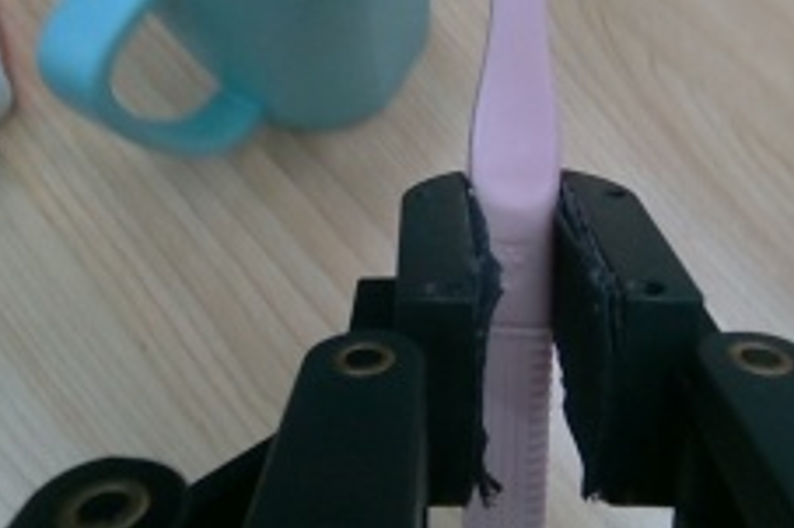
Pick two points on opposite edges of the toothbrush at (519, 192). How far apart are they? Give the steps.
Actual size ≈ 1.0 cm
Edges: (472, 191), (556, 193)
Size in pixels = √((556 - 472)² + (193 - 191)²) = 84 px
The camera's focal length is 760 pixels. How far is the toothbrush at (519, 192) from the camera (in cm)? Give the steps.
Depth = focal length · actual size / size in pixels = 760 · 1.0 / 84 = 9.0 cm
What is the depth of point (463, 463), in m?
0.077
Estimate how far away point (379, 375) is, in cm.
6.8
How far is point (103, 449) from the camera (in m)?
0.212
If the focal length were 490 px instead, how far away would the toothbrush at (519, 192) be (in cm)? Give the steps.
Depth = focal length · actual size / size in pixels = 490 · 1.0 / 84 = 5.8 cm
